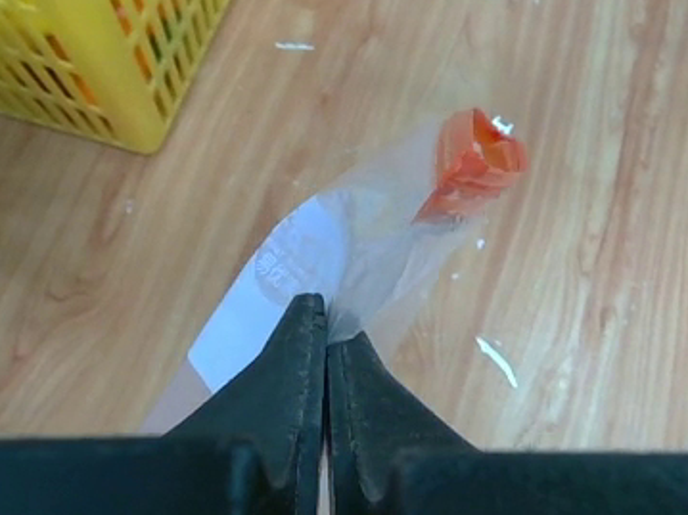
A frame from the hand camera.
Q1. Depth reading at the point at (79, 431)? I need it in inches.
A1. 16.4

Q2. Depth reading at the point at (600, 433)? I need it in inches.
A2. 16.2

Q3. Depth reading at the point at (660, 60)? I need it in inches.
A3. 19.5

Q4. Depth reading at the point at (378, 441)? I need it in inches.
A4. 3.2

